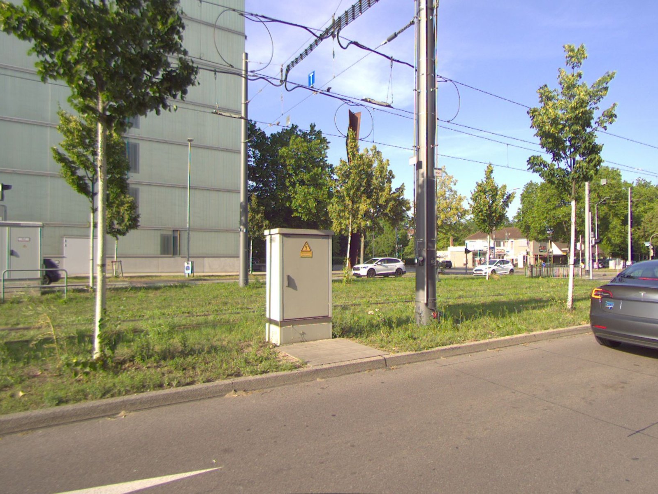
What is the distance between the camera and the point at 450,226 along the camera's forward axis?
44701 millimetres

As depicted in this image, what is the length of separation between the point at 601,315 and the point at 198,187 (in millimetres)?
34987

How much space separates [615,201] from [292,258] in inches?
2949

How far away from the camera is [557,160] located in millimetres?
10108

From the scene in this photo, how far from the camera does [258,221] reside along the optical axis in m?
32.9

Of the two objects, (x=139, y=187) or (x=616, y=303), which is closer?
(x=616, y=303)

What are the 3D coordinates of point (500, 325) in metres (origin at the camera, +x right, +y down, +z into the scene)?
(3.09, 1.35, 7.25)

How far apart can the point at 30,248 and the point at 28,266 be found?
1559 mm

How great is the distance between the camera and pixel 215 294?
43.9 ft

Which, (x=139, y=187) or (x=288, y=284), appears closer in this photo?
(x=288, y=284)

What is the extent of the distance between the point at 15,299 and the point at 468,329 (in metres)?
11.9

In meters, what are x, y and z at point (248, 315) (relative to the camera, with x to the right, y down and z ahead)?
(-1.77, 1.46, 8.90)

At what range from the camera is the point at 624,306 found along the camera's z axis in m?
5.79

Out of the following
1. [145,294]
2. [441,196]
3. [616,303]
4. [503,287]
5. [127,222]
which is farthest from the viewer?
[441,196]

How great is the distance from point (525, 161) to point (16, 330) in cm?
1176

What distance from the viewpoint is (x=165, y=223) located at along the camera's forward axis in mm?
34938

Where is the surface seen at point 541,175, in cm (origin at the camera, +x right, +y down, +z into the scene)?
(532, -171, 1007)

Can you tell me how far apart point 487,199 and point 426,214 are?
1922cm

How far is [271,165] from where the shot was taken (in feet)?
138

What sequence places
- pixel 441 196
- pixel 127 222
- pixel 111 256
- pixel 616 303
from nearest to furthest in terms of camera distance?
pixel 616 303
pixel 127 222
pixel 111 256
pixel 441 196

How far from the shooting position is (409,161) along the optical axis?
7.46 metres

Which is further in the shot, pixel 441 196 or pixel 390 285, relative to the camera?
pixel 441 196

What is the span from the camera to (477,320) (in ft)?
25.4
